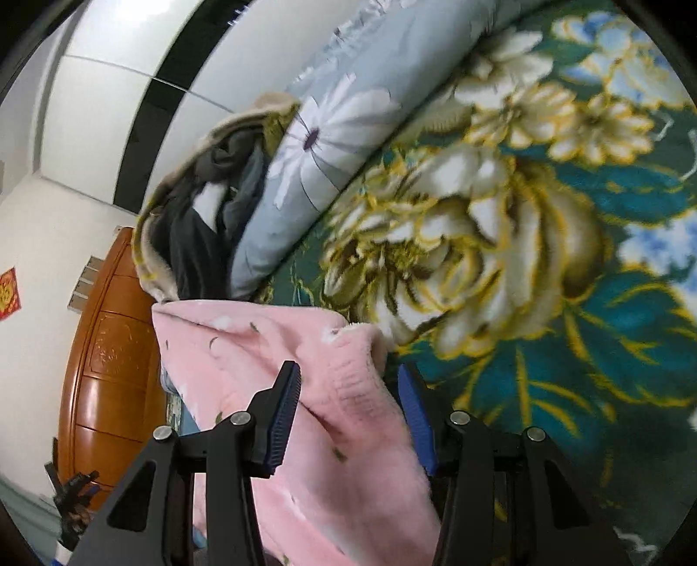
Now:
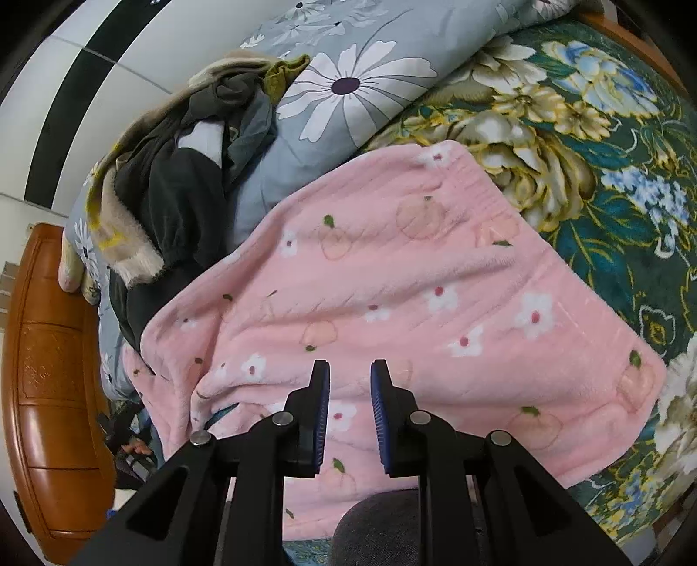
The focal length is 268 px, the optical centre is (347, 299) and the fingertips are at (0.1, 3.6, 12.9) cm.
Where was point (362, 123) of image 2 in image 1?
[319, 185]
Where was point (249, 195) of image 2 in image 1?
[239, 256]
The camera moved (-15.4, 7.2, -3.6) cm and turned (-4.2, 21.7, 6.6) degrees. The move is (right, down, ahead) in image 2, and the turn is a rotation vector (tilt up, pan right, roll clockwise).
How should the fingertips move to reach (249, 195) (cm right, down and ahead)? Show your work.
In image 1: (239, 256)
Lens distortion: large, but it has little effect on this depth
Without the rotation = (239, 256) rotated by (4.2, -21.7, -6.6) degrees = (81, 244)
Disparity in x = 81 − 249 = -168 px
Pixels from centre = 81 − 347 = -266 px
Depth = (focal length × move right − pixels from centre × move ahead) ÷ disparity = (268 × (-15.4) − (-266) × (-3.6)) ÷ (-168) = (-4127.2 − 957.6) ÷ (-168) = -5084.8 ÷ (-168) = 30.3 cm
Right of the camera ≈ -12.3 cm
Down from the camera ≈ -13.1 cm
Offset = (right, down, depth) − fingertips = (-12.3, -13.1, 30.3) − (0.1, 3.6, 12.9) = (-12.4, -16.7, 17.4) cm
Is that point where the fingertips would close? no
